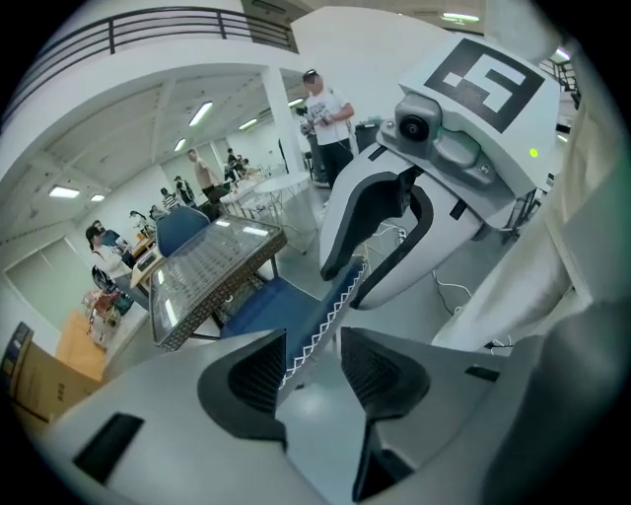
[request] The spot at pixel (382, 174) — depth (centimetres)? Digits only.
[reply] 11.1
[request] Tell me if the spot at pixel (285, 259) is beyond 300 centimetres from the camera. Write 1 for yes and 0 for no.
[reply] 0
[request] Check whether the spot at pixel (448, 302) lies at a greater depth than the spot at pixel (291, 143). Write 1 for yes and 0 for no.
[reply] 0
